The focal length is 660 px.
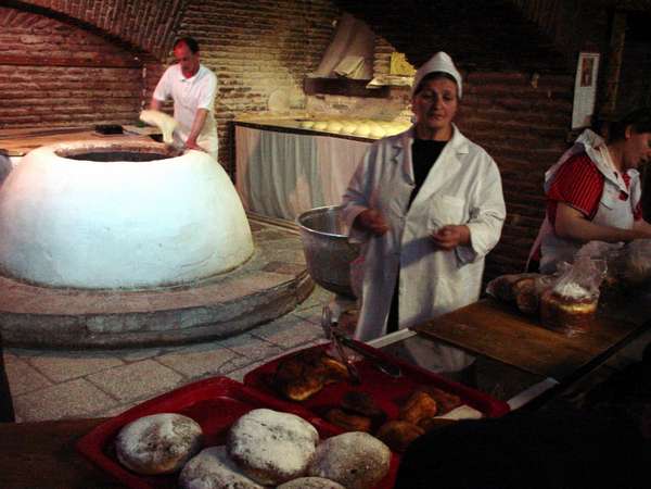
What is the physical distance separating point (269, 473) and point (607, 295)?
1.89m

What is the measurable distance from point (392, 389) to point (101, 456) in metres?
0.80

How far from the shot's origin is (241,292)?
16.9ft

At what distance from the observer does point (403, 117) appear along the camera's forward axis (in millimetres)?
10242

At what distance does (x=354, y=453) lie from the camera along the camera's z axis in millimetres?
1383

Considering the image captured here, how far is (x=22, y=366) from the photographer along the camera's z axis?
4.46m

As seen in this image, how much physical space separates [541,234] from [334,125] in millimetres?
5320

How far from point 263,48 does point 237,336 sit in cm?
647

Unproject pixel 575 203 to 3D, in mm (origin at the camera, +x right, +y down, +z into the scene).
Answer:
(1223, -199, 3242)

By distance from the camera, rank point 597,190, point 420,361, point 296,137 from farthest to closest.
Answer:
point 296,137, point 597,190, point 420,361

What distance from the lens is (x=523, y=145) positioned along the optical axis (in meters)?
5.76

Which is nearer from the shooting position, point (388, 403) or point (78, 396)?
point (388, 403)

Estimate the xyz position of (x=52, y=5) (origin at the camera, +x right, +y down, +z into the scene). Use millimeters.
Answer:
(-3446, -3007, 8375)

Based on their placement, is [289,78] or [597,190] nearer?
[597,190]

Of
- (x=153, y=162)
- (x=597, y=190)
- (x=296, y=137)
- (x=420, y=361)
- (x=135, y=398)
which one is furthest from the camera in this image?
(x=296, y=137)

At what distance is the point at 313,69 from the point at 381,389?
1012 cm

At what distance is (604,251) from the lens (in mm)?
2779

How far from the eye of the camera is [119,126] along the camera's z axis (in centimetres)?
852

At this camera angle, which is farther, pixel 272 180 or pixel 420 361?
pixel 272 180

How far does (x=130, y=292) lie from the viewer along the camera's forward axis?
16.5 feet

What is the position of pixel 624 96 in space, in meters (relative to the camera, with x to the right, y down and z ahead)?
(2.75, -1.36, 6.09)

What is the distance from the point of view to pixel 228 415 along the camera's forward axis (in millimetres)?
1671

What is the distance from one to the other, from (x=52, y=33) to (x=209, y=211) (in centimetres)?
541
